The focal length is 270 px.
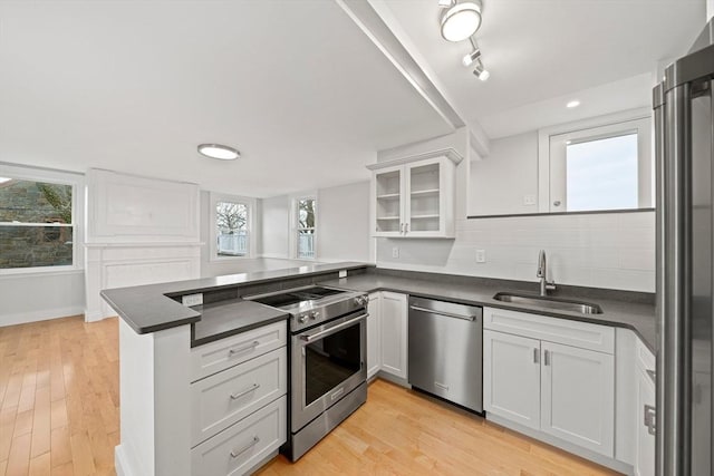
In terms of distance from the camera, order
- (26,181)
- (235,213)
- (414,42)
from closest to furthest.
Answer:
(414,42) < (26,181) < (235,213)

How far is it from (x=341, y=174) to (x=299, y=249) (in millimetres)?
2413

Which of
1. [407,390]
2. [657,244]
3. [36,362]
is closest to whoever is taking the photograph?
[657,244]

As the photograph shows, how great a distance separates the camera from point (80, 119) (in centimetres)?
244

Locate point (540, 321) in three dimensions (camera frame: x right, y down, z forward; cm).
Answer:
(115, 52, 169)

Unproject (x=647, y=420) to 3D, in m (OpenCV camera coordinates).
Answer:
(1.29, 0.81, 1.20)

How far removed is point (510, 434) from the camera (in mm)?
1834

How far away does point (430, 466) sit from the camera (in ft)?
5.17

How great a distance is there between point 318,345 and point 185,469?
83 centimetres

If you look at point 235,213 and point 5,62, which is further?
point 235,213

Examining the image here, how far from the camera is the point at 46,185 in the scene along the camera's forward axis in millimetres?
4227

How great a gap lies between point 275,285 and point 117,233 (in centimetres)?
390

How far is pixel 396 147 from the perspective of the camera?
318 cm

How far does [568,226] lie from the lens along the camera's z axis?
6.99 ft

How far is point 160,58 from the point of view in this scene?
1616mm

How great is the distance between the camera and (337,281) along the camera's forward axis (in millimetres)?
2732

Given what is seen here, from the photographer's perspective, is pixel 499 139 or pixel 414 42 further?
pixel 499 139

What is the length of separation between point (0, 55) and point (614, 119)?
4724 millimetres

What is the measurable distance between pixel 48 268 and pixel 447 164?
6033 millimetres

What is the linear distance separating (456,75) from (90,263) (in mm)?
5455

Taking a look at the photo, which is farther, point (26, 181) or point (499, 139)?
point (26, 181)

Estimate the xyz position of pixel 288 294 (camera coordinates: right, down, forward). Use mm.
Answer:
(-545, 452, 2150)

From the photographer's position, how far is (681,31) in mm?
1531
